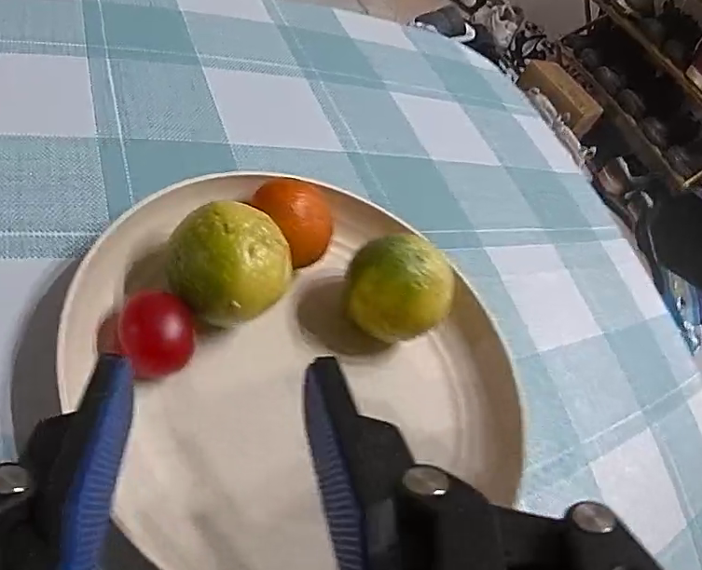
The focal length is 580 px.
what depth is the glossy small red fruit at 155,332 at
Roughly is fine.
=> 19 centimetres
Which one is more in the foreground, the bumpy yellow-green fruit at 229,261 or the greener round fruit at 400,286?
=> The bumpy yellow-green fruit
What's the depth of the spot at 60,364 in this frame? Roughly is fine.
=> 16 centimetres
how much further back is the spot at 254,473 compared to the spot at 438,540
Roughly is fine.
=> 12 centimetres
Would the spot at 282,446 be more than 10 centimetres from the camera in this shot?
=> Yes
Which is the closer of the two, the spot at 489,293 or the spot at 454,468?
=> The spot at 454,468
